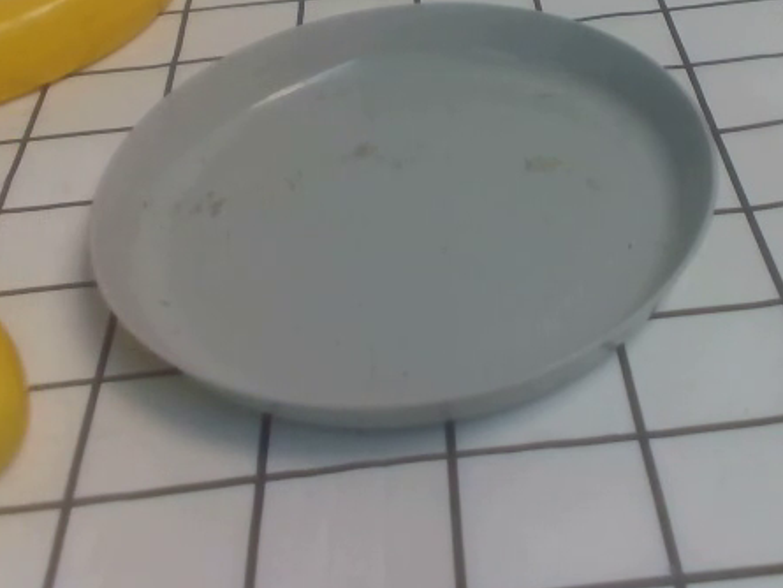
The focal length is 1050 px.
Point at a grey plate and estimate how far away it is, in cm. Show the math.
Position in the image: (402, 210)
Edges: (91, 243), (715, 189)
Apparent size = √((715 − 91)² + (243 − 189)²) = 626 px
Physical size ≈ 18.2 cm
Depth = focal length × physical size / apparent size = 1050 × 18.2 / 626 = 30.5 cm
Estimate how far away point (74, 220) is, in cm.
34.1
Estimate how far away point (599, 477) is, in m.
0.26
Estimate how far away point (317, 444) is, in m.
0.27
